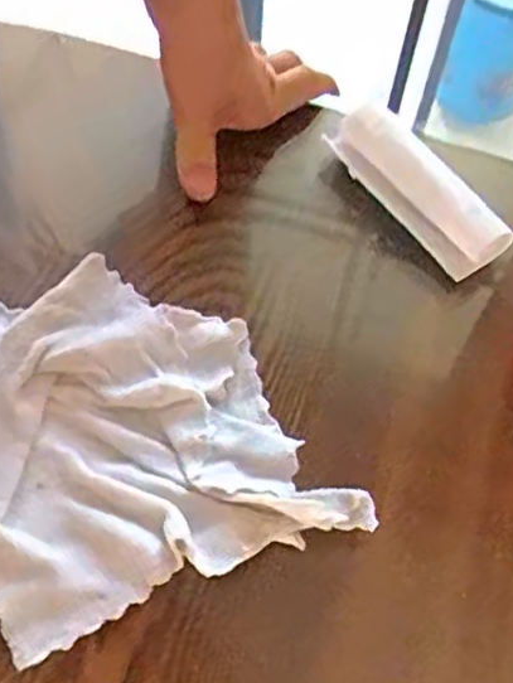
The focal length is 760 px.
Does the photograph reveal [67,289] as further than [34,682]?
Yes

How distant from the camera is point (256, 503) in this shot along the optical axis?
0.351m

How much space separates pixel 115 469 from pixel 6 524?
56 mm

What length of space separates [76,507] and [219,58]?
0.845ft

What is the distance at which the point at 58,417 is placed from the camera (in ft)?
1.271

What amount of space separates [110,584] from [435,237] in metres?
0.271

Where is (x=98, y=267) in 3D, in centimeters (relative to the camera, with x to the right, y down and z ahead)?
(-8.6, -3.9, 43.3)

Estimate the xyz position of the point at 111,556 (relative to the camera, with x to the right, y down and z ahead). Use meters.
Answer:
(-0.067, 0.099, 0.344)

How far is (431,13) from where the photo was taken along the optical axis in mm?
1164

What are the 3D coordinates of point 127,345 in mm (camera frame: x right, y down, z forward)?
(-67, 3, 401)

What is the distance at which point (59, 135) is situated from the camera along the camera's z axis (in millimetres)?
592

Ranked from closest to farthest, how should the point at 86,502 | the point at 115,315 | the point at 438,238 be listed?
the point at 86,502 → the point at 115,315 → the point at 438,238

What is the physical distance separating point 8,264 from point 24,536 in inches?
11.91

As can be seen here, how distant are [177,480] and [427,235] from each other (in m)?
0.217

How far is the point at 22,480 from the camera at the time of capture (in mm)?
365

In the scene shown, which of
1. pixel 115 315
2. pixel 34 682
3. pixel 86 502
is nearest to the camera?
pixel 34 682

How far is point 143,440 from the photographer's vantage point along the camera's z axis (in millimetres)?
379

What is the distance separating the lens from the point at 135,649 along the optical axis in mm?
338

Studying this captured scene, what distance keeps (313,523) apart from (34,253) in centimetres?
35.3

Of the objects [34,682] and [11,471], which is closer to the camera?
[34,682]

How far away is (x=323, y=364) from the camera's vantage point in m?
0.698

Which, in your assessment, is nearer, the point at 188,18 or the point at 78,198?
the point at 188,18

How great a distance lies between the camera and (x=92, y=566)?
13.49 inches
